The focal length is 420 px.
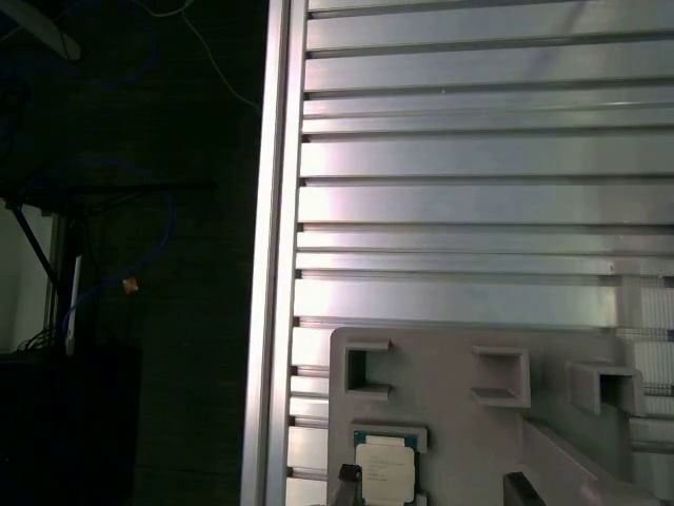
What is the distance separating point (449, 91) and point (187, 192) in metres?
1.00

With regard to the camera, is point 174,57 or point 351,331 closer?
point 351,331

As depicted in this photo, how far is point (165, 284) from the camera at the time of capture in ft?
3.85

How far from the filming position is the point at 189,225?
3.878 feet

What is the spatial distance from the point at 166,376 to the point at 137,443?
197mm

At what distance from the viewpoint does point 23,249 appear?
1.10 metres

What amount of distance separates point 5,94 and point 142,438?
113.1cm

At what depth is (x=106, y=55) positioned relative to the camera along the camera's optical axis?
1263 mm

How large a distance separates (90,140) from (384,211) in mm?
1232

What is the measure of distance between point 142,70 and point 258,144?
0.44 meters

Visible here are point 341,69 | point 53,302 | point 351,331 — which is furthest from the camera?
point 53,302

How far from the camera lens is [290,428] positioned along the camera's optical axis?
332 mm

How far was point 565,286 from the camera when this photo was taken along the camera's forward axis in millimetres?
324

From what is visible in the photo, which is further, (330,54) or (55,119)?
(55,119)

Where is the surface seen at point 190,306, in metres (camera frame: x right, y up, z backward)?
(-0.416, -0.133, -1.161)

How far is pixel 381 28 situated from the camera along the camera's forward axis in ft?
1.16

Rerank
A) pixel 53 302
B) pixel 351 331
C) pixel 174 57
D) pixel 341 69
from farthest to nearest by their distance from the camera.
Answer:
pixel 174 57
pixel 53 302
pixel 341 69
pixel 351 331

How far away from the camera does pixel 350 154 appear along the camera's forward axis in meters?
0.35

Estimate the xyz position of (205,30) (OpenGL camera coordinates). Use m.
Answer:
(-0.400, 0.685, -1.239)

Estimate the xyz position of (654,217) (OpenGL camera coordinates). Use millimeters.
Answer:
(246, 32, -321)

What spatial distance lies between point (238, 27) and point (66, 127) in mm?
599

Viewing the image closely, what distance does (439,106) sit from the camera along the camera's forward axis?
0.34m

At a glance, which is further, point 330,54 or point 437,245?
point 330,54
